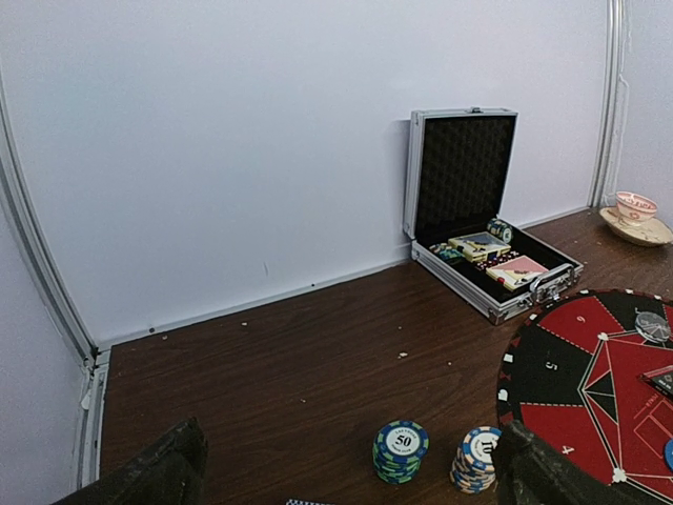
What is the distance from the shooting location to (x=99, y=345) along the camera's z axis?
1.448 feet

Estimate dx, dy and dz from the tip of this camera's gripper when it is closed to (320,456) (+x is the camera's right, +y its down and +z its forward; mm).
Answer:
(-25, 123, 197)

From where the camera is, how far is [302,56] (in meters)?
0.403

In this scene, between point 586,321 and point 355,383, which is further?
point 586,321

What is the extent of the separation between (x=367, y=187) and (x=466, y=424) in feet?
1.182

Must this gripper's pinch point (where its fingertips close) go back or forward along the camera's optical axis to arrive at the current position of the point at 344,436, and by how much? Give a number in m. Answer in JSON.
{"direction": "forward", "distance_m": 0.215}

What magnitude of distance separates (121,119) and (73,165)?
3.39 inches

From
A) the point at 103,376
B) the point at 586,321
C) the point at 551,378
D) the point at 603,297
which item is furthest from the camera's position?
the point at 603,297

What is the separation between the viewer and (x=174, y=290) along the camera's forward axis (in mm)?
470

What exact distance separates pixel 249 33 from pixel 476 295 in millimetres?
448

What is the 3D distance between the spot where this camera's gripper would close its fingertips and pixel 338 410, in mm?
260

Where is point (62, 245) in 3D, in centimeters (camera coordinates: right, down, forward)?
(-38.1, -2.3, 37.1)

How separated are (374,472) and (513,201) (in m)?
0.605

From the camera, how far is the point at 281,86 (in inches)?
16.23

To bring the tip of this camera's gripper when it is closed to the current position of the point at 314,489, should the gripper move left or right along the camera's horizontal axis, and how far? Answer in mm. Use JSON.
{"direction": "left", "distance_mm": 28}

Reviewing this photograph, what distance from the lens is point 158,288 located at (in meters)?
0.457

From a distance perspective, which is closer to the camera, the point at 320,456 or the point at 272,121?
the point at 320,456

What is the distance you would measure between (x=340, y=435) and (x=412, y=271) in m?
0.304

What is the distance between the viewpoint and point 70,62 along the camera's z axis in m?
0.285

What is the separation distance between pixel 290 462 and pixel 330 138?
1.314 feet

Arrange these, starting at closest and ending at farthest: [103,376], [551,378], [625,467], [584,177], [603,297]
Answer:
1. [625,467]
2. [551,378]
3. [103,376]
4. [603,297]
5. [584,177]

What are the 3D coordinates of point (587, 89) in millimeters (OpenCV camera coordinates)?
(576, -413, 643)

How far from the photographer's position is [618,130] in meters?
0.692

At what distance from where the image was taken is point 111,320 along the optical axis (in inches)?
17.45

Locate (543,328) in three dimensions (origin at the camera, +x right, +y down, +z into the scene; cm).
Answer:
(25.7, 8.6, 40.9)

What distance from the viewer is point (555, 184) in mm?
719

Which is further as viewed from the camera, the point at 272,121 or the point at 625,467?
the point at 272,121
